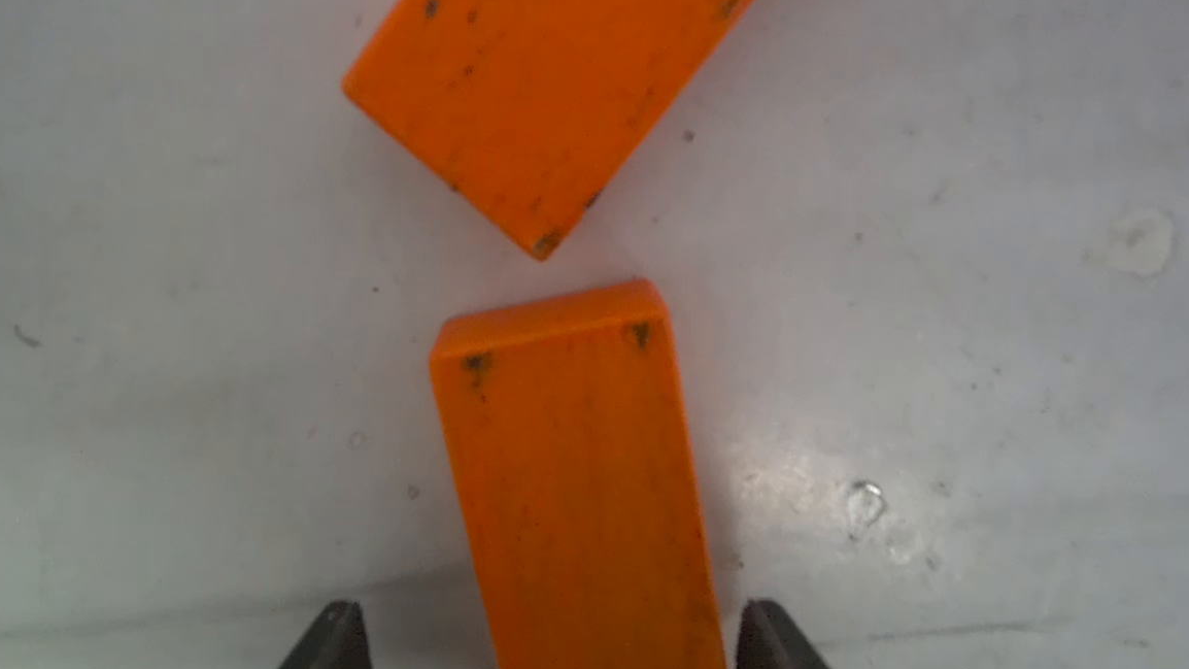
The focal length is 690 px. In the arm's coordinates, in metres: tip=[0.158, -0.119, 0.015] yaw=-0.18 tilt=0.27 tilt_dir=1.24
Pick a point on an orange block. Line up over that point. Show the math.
Orange block: at (580, 559)
Going straight down, the gripper lands at: (535, 632)
Gap right in the image: about 0.005 m
Gap up in the image: about 0.017 m
Image right, in the arm's axes = (cos(yaw), sin(yaw)) = (cos(-0.18), sin(-0.18)) = (0.984, -0.179)
Image up, in the arm's axes = (-sin(yaw), cos(yaw)) = (0.179, 0.984)
Move = gap right * image right + gap up * image up = 0.005 * (0.984, -0.179) + 0.017 * (0.179, 0.984) = (0.008, 0.016) m
Target = tip + move = (0.158, -0.119) + (0.008, 0.016) = (0.166, -0.103) m
Length of the move = sqrt(0.008^2 + 0.016^2) = 0.018 m
Lined up before the move (within 0.02 m)? 0.018 < 0.02, so yes
